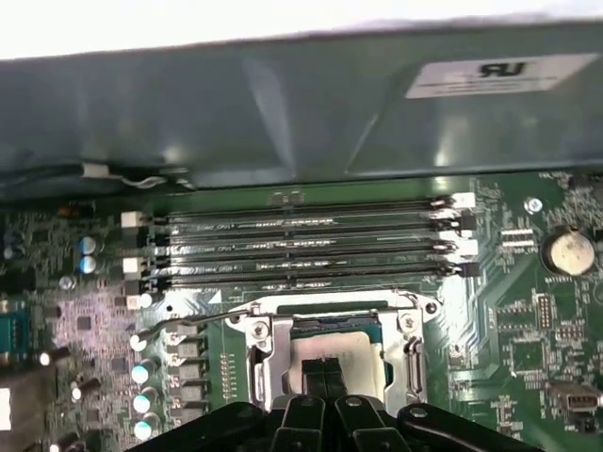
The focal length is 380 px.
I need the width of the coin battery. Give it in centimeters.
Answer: approximately 2 cm
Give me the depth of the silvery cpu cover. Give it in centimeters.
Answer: approximately 17 cm
